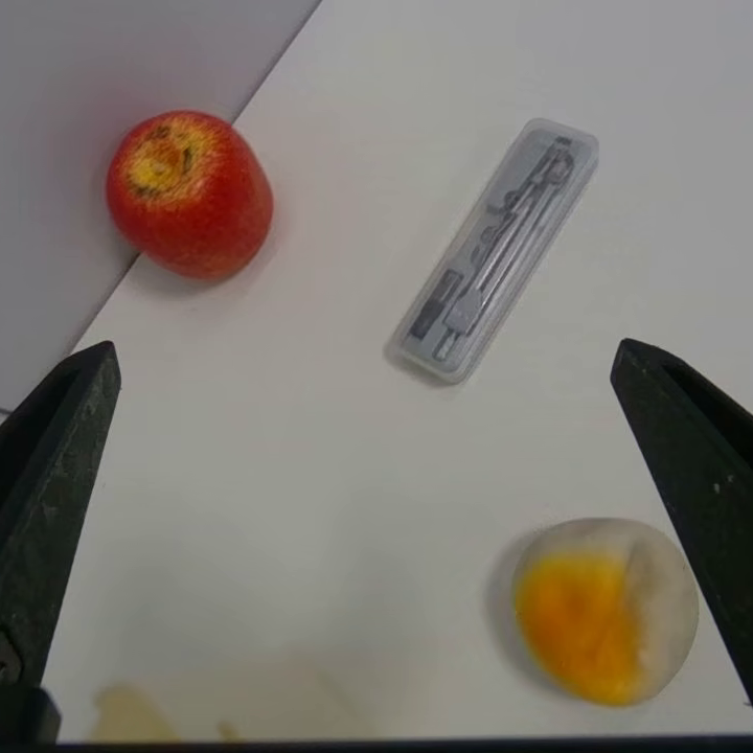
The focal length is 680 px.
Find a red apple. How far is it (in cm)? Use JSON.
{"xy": [186, 181], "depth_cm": 30.8}
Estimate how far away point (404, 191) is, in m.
0.34
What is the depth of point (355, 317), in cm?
33.5
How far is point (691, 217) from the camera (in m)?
0.29
